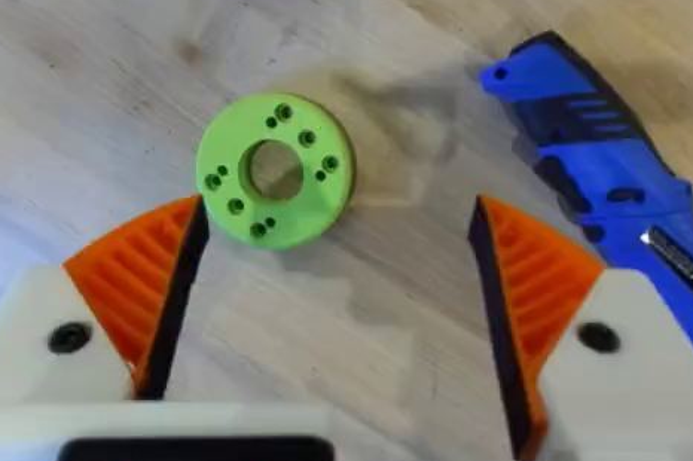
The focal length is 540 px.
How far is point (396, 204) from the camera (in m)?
0.319
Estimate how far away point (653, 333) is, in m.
0.119
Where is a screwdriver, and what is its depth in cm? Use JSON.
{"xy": [626, 205], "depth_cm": 26.0}
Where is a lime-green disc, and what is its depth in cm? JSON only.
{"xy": [275, 171], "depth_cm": 32.3}
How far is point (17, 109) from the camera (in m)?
0.345
